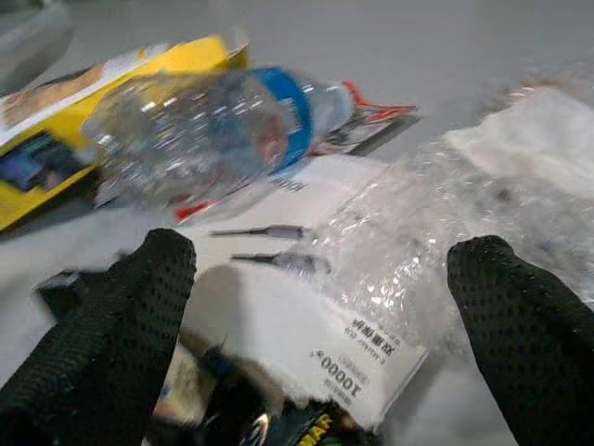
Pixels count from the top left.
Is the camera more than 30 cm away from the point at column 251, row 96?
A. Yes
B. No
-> B
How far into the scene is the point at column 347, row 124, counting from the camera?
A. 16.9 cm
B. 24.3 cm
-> B
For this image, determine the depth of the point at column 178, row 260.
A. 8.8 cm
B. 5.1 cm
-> A
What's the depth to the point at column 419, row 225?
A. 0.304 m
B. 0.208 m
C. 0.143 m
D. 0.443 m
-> C
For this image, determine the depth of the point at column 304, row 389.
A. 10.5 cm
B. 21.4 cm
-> A
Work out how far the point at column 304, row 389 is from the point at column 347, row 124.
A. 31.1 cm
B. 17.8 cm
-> B
